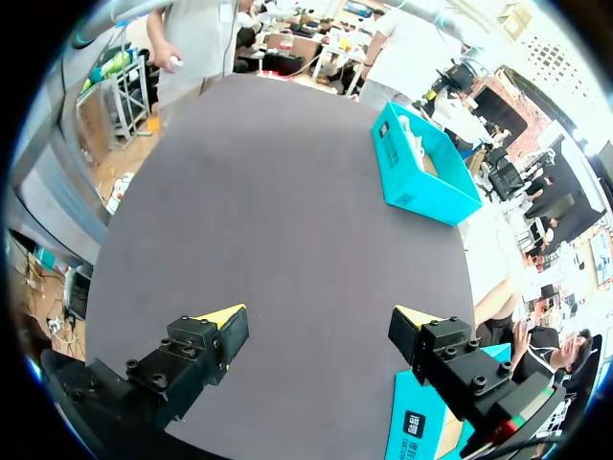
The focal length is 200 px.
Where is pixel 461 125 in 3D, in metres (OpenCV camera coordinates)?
(0.491, -0.386, 0.496)

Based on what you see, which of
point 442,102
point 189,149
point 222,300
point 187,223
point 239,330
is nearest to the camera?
point 239,330

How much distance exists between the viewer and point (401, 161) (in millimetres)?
458

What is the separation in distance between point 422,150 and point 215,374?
0.764m

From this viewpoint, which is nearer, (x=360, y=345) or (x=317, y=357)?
(x=317, y=357)

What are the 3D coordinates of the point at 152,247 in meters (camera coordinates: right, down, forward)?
(-0.310, 0.022, 0.278)

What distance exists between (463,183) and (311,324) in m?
0.643

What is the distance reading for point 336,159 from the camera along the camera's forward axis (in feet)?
1.714

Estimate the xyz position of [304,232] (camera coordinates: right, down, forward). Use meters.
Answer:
(-0.032, -0.007, 0.394)

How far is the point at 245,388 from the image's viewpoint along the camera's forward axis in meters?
0.238

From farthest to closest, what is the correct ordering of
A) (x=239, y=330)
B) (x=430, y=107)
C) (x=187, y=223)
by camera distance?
(x=430, y=107) → (x=187, y=223) → (x=239, y=330)

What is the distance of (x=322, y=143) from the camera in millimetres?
537

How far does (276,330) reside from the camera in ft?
0.982

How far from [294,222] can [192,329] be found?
337mm

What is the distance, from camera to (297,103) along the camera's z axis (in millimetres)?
609

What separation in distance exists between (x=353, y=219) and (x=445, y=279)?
311 mm

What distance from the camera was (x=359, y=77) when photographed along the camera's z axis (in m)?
1.984

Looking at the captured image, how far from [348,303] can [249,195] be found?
0.287 m

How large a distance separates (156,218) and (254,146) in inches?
11.44

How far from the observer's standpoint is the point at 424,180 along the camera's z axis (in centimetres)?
41.2

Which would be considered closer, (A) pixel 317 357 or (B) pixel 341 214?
(A) pixel 317 357

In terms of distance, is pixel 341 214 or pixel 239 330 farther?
pixel 341 214

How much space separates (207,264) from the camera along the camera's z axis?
30.6 centimetres
